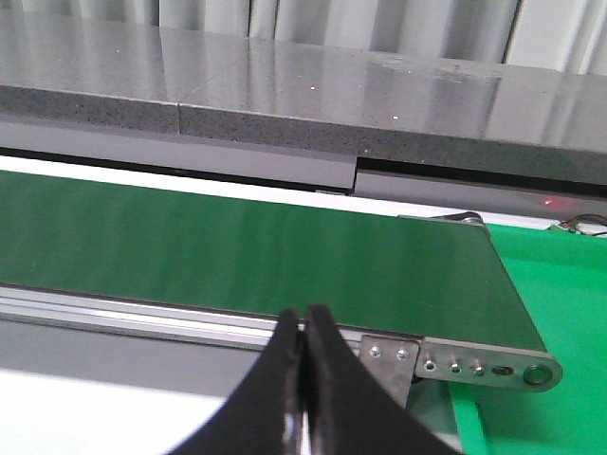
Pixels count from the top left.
How far is the green bin located at (560, 295) from where the fingertips are? Use metres.
0.400 m
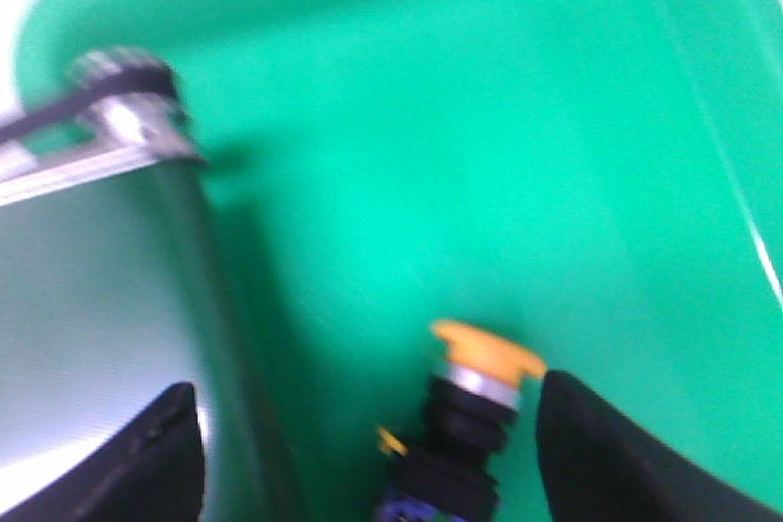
How far is the green tray located at (473, 151) from where the fingertips are? Use metres.
0.150 m
